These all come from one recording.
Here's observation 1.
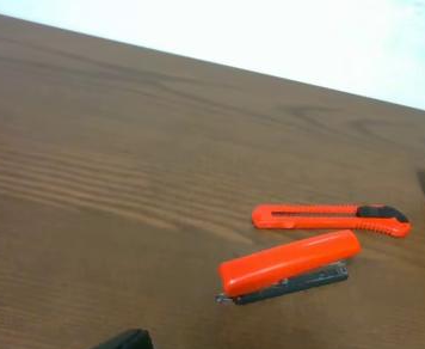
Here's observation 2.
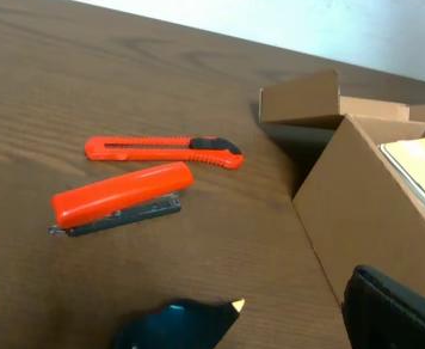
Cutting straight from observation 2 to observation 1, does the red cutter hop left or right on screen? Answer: Right.
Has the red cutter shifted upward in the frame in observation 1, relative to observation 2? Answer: No.
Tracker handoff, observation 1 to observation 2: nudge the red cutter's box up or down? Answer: Up.
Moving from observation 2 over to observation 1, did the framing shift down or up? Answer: Up.
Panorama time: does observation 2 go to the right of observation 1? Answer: Yes.
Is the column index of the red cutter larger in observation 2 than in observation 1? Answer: No.
